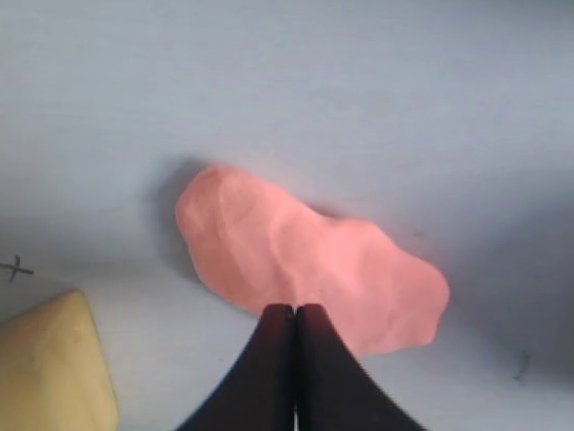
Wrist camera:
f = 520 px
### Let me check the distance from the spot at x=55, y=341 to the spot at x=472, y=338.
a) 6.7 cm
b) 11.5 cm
b)

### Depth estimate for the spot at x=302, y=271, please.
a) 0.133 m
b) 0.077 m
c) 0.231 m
a)

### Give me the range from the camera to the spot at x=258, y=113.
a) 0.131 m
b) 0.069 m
a)

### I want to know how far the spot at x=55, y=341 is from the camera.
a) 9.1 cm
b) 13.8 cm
b)

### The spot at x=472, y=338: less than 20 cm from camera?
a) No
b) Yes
b)

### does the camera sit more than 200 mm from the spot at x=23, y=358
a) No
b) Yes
a)

